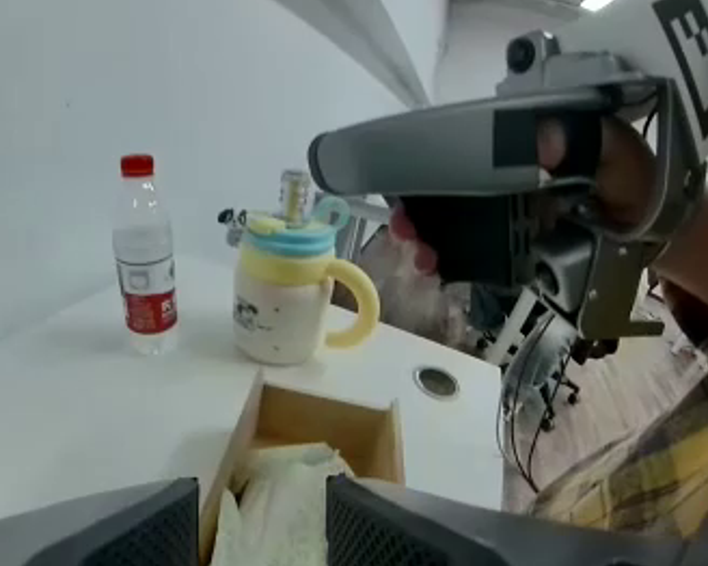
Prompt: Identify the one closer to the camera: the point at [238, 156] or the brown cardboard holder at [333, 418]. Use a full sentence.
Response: Between the point at [238, 156] and the brown cardboard holder at [333, 418], the one closer to the camera is the brown cardboard holder at [333, 418].

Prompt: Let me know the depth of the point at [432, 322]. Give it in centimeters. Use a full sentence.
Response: Measured from the camera, the point at [432, 322] is 199.1 cm away.

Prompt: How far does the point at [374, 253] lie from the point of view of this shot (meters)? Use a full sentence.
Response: In this image, the depth of the point at [374, 253] is roughly 2.700 m.

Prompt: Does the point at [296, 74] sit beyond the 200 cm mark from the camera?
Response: No

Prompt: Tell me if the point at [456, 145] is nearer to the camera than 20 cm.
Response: Yes

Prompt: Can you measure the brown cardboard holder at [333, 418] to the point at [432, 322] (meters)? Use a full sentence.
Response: Measured point to point, the brown cardboard holder at [333, 418] and the point at [432, 322] are 1.798 m apart.

